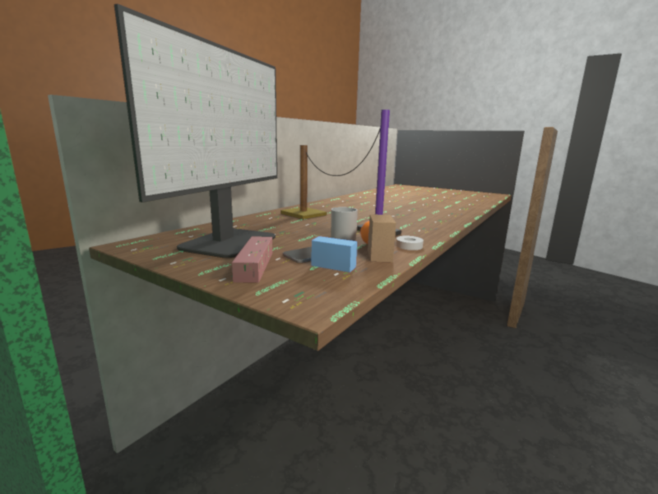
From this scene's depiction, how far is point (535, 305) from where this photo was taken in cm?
209.0

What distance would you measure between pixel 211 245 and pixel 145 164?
0.875 ft

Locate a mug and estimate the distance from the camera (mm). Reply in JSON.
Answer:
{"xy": [344, 223], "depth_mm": 955}

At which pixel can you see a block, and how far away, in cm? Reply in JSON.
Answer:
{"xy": [334, 253], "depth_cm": 74.4}

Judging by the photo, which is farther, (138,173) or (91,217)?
(91,217)

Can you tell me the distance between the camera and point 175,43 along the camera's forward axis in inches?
26.84

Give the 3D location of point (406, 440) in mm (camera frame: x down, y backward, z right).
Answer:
(607, -1124, 245)

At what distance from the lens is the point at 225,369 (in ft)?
4.480

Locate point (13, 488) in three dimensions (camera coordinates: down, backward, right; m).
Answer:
(0.208, -0.307, -0.272)

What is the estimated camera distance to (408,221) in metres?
1.229

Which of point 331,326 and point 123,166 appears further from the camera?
point 123,166

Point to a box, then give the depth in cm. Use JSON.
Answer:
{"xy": [252, 260], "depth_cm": 67.4}

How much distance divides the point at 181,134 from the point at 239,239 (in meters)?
0.300

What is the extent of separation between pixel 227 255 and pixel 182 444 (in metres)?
0.682

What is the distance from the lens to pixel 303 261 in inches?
31.15

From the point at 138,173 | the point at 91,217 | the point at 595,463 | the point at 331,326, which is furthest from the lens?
the point at 595,463

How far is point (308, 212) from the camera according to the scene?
1.279 meters

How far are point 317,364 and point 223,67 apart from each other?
1.142 meters

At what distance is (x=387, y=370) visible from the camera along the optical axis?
1.467 metres

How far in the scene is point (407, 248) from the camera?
2.977ft
